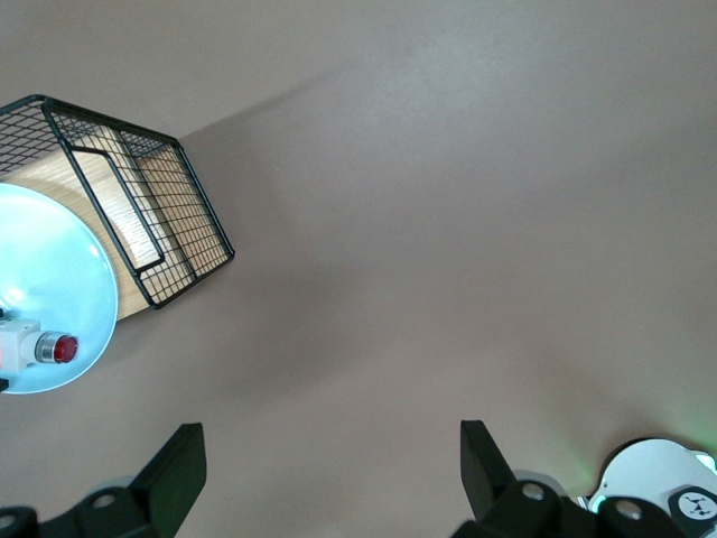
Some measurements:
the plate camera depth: 0.377 m
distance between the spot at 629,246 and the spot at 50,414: 0.802 m
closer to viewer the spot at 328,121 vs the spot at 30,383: the spot at 30,383
